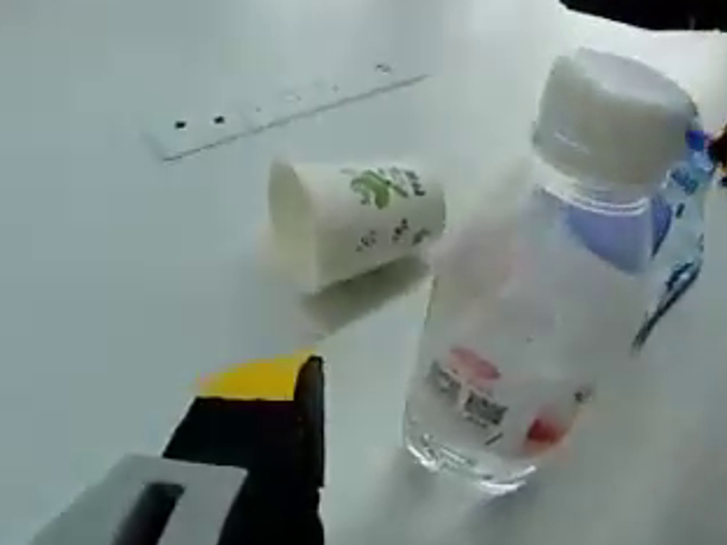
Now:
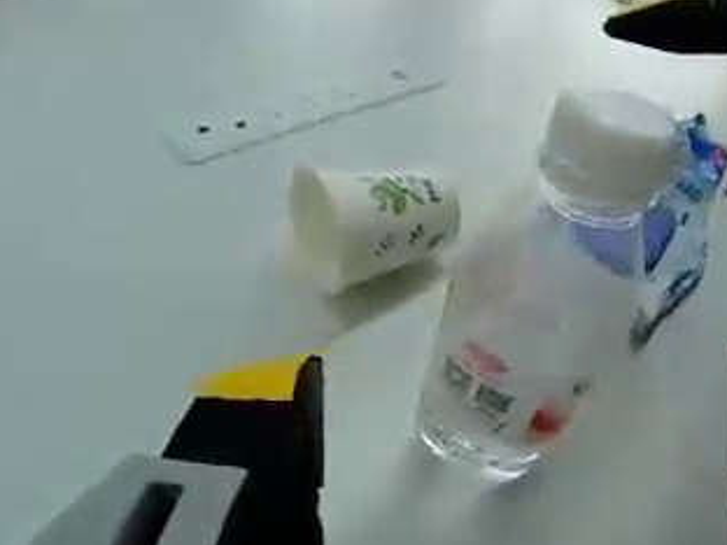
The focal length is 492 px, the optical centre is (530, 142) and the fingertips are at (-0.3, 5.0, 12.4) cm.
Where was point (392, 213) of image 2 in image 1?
[375, 207]
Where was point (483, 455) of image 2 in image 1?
[475, 468]
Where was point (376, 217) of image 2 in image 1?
[358, 211]
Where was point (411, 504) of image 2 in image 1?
[401, 514]
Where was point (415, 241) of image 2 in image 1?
[399, 237]
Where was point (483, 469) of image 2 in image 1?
[476, 482]
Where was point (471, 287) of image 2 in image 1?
[457, 283]
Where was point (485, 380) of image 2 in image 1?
[476, 389]
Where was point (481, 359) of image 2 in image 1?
[470, 365]
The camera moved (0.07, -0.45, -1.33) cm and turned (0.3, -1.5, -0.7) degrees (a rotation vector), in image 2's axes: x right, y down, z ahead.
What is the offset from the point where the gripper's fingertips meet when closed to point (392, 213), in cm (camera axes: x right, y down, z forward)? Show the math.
In image 1: (375, 207)
Lens distortion: small
Without the rotation = (375, 207) rotated by (-0.3, 1.5, 0.7) degrees = (388, 207)
Parallax in y = 207 - 213 = -6 px, too small to triangulate
Depth ≈ 24.6 cm
Right of the camera ≈ -7.2 cm
Down from the camera ≈ 3.7 cm
From the fingertips = (right, down, depth) - fingertips = (-7.2, 3.7, 24.6) - (-0.3, 5.0, 12.4) = (-6.9, -1.3, 12.2) cm
Would closing now pinch that exact spot? no
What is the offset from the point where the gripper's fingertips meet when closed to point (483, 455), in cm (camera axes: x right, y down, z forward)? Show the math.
In image 1: (475, 468)
Lens distortion: too large to triangulate
Depth ≈ 15.0 cm
Right of the camera ≈ -1.7 cm
Down from the camera ≈ 11.2 cm
From the fingertips = (right, down, depth) - fingertips = (-1.7, 11.2, 15.0) - (-0.3, 5.0, 12.4) = (-1.4, 6.2, 2.6) cm
Would closing now pinch that exact spot? no
